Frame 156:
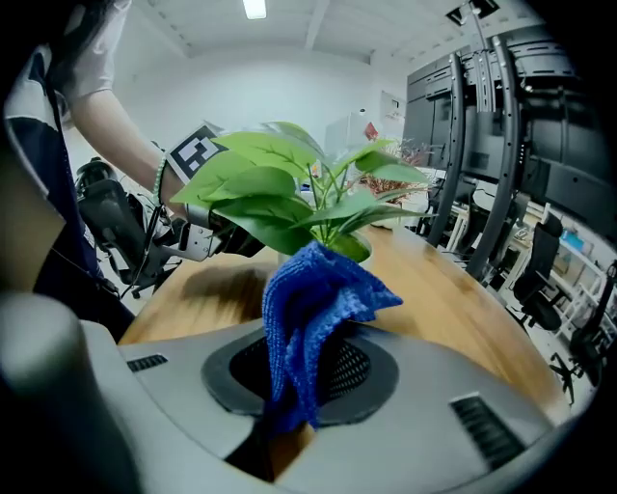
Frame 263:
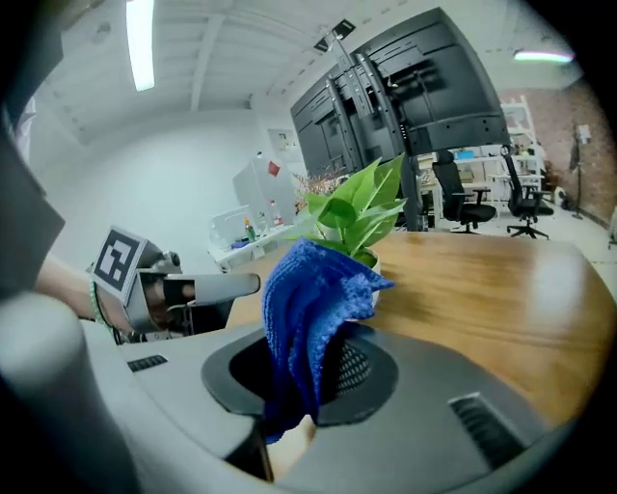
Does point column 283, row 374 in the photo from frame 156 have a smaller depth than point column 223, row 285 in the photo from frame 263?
Yep
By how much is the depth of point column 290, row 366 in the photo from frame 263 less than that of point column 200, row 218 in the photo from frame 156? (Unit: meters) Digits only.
0.061
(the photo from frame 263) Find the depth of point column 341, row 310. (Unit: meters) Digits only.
0.070
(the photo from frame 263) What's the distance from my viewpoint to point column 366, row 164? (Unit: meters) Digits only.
0.674
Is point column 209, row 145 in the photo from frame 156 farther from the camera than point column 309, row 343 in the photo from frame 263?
Yep
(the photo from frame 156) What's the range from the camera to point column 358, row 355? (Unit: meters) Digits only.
0.061
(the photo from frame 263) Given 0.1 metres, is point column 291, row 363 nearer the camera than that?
Yep
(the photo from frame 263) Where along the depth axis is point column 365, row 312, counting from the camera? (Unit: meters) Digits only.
0.068
